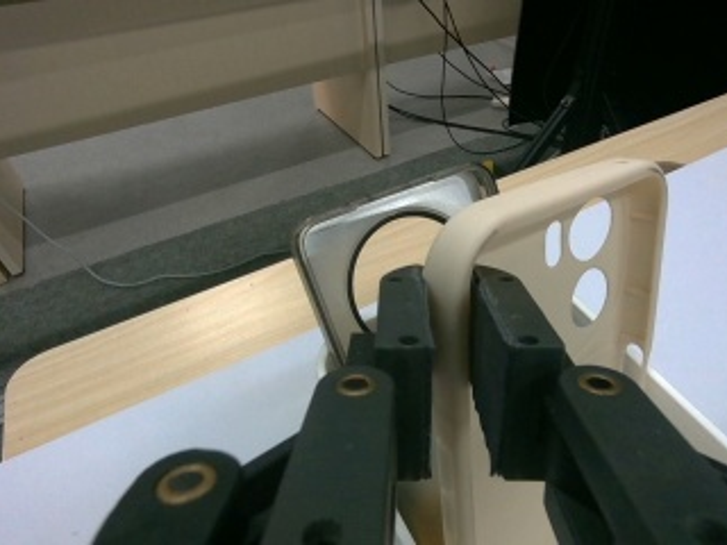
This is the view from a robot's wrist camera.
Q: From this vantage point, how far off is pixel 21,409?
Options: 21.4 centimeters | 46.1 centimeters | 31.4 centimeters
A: 31.4 centimeters
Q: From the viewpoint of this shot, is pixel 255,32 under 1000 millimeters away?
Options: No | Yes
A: No
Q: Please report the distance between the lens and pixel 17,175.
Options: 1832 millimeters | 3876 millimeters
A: 1832 millimeters
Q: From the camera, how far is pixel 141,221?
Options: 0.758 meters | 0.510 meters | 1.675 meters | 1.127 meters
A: 1.675 meters
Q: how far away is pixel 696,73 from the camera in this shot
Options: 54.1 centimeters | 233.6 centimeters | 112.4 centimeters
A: 112.4 centimeters
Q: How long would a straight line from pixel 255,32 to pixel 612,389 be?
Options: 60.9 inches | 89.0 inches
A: 60.9 inches
